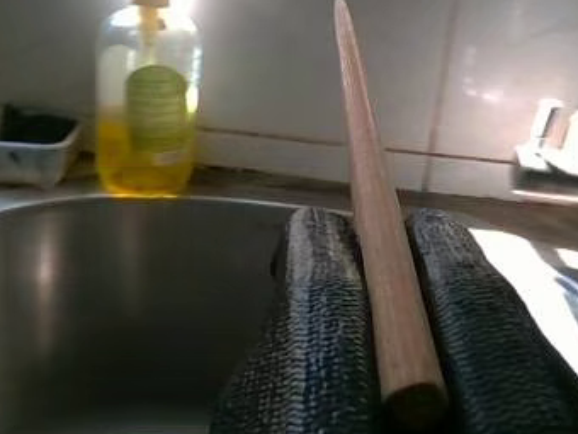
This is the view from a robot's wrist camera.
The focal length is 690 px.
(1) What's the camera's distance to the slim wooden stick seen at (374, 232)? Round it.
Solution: About 9 centimetres
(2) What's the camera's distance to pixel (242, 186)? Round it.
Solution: About 53 centimetres
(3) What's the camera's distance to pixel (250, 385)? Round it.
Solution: About 6 centimetres
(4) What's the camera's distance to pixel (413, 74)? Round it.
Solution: About 52 centimetres
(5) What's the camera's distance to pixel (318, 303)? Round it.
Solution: About 7 centimetres
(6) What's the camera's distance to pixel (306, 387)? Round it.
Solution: About 6 centimetres
